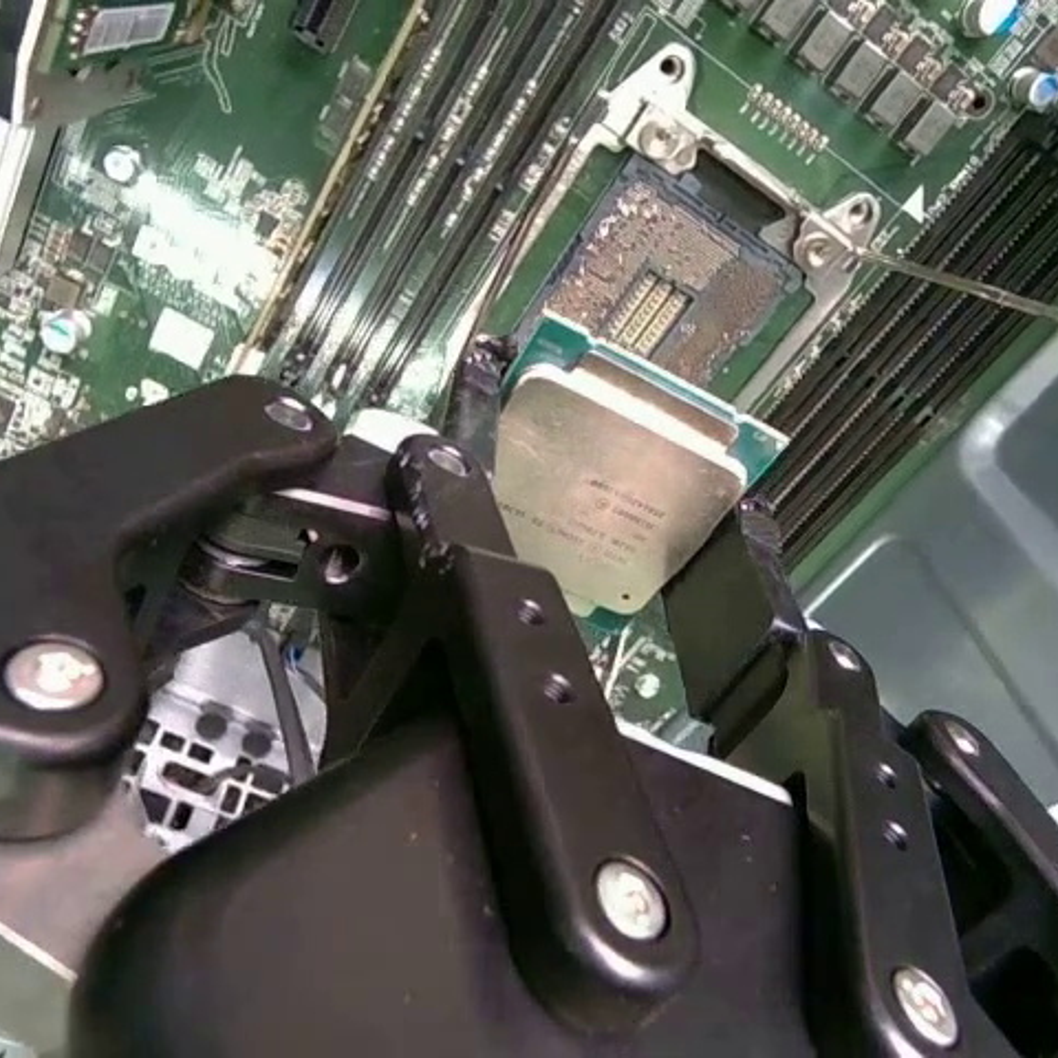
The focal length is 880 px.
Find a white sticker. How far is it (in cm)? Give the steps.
Location: (184, 340)
Opposite edges: (154, 325), (208, 350)
Span in pixels = √((208 − 154)² + (350 − 325)²) = 60 px
Actual span ≈ 1.4 cm
Distance from the camera = focal length × actual span ÷ span in pixels = 880 × 1.4 ÷ 60 = 20.5 cm
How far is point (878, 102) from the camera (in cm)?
18.6
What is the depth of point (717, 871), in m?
0.08
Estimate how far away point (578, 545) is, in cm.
15.2
